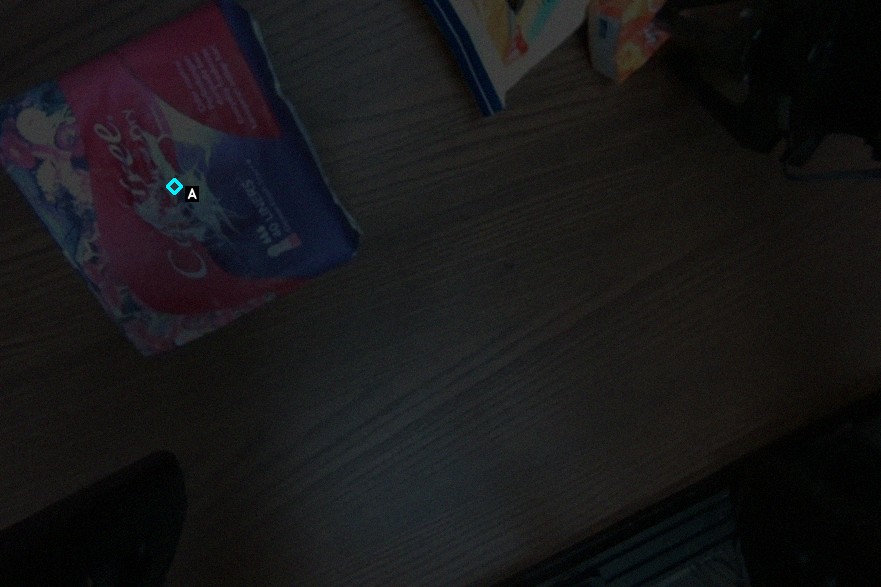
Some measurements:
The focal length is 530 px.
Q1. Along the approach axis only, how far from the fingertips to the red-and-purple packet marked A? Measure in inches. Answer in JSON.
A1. {"answer_in": 6.4}

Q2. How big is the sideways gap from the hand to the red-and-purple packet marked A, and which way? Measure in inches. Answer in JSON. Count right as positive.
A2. {"right_in": -4.9}

